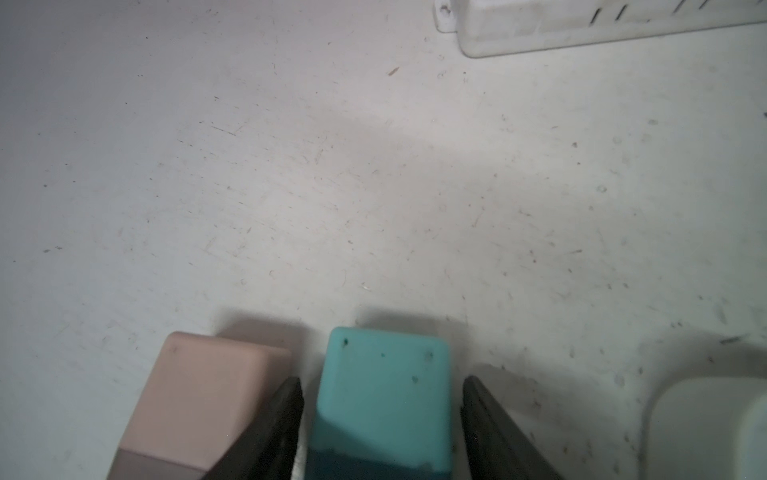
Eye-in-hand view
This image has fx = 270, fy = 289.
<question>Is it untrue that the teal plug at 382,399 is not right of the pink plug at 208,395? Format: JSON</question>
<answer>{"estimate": "yes"}</answer>
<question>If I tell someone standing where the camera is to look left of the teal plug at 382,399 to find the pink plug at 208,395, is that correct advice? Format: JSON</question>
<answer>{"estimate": "yes"}</answer>
